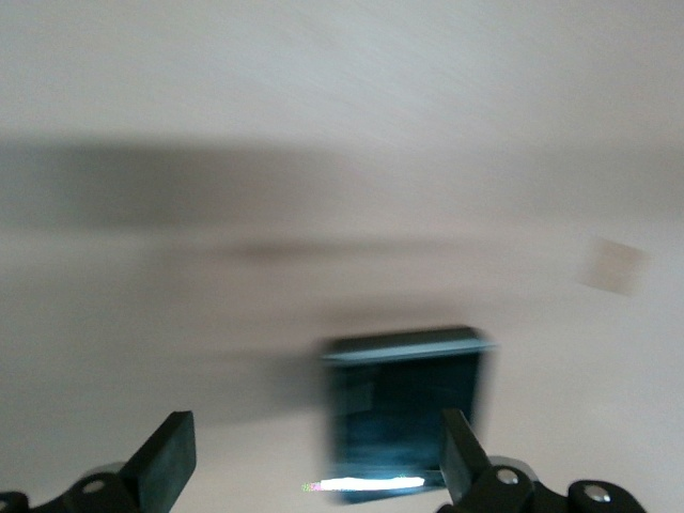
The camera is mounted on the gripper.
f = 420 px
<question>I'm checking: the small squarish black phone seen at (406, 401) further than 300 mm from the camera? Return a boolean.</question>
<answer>false</answer>
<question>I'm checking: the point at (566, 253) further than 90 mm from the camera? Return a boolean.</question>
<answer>true</answer>
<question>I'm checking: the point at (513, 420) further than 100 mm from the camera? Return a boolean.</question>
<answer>true</answer>
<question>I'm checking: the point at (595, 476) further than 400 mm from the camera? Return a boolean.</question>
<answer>false</answer>
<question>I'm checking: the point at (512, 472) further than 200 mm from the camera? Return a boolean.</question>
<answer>false</answer>
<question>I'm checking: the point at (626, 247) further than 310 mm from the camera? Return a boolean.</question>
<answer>false</answer>
